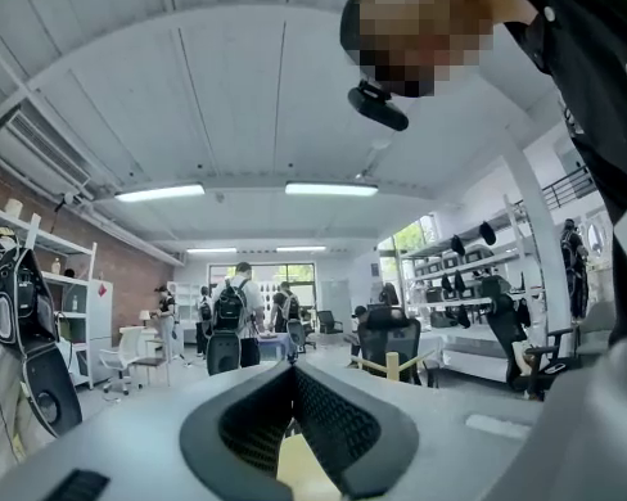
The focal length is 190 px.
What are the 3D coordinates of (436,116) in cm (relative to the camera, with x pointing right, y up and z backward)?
(134.1, 145.5, -172.1)

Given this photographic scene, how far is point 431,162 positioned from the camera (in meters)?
2.47

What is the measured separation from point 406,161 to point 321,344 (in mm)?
4923

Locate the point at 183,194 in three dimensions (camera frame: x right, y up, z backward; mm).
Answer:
(-1629, 734, -2108)

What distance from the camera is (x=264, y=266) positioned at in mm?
5550

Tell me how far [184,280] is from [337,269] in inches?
183.66

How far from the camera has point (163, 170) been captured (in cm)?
209.4

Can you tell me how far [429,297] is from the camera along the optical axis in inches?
112.41

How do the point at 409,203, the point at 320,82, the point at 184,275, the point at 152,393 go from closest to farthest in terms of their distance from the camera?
the point at 320,82 → the point at 152,393 → the point at 409,203 → the point at 184,275

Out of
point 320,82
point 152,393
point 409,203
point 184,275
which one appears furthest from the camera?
point 184,275

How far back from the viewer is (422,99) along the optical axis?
154.7 cm

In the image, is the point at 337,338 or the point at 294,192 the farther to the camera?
the point at 337,338

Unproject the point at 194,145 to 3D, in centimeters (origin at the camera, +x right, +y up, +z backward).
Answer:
(-134.2, 124.0, -187.0)

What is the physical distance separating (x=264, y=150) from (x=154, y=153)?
1.36 meters

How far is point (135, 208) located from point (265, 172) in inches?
103.35

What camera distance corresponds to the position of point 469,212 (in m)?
6.45

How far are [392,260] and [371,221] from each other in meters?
2.40

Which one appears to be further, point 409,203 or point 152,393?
point 409,203

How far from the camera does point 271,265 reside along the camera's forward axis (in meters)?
5.56

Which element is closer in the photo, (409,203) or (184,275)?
(409,203)

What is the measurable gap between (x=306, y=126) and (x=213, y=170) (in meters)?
1.35

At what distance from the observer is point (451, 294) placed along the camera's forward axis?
8.045ft

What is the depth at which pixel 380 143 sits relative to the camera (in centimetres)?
184.5
